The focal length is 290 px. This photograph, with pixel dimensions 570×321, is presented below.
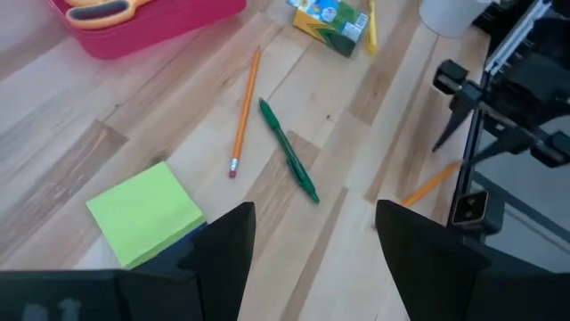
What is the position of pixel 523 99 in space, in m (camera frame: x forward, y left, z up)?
(0.330, -0.272, 0.074)

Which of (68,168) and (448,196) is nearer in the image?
(68,168)

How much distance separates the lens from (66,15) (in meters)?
0.305

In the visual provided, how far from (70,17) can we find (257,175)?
10.49 inches

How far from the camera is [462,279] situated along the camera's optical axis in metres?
0.061

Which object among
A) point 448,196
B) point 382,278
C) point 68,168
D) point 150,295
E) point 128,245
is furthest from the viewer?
point 448,196

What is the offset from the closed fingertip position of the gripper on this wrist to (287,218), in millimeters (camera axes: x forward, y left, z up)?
(204, 11, -41)

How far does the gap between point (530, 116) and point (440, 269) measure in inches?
14.42

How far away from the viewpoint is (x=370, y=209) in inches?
13.60

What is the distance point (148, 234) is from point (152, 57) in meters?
0.215

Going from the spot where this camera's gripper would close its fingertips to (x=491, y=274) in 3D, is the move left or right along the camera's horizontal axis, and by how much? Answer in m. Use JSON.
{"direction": "right", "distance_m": 0.029}

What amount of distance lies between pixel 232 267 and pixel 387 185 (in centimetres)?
32.0

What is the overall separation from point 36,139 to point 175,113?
0.130 m

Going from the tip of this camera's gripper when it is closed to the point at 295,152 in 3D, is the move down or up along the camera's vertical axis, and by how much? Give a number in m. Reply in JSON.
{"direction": "up", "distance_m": 0.032}

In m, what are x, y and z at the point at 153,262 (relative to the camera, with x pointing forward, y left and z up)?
(0.062, 0.029, -0.021)

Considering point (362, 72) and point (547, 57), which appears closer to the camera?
point (547, 57)

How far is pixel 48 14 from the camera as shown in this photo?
1.084 feet

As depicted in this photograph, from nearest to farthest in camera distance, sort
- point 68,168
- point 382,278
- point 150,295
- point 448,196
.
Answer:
point 150,295
point 68,168
point 382,278
point 448,196

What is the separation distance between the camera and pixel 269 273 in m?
0.287

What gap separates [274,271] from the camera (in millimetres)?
288

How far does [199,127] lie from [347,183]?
0.613 feet

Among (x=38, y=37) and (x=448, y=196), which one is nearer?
(x=38, y=37)

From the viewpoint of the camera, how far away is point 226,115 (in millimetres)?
342

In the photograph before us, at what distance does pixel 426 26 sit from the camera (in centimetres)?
52.5

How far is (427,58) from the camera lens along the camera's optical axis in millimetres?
489

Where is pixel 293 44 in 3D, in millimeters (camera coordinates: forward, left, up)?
(416, -8, 173)

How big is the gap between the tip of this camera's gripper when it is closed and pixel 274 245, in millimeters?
202
